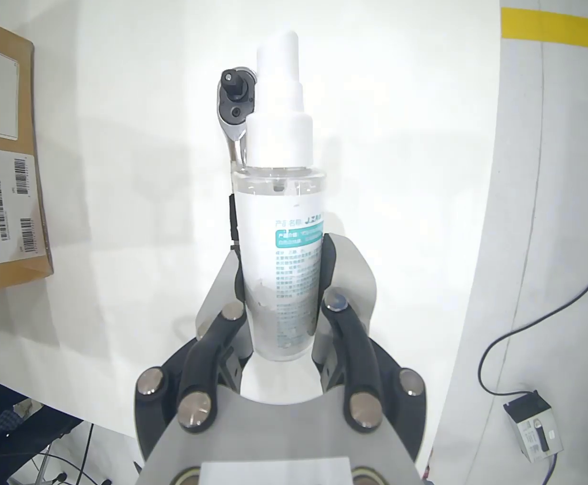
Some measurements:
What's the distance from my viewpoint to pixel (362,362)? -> 67 mm.
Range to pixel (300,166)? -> 84 mm.
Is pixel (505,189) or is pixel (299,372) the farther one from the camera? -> Pixel (505,189).
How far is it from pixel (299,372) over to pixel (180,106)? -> 238 mm.
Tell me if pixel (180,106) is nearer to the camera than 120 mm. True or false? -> False.
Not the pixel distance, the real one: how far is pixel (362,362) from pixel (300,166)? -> 67 mm.
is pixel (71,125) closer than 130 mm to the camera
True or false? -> False.
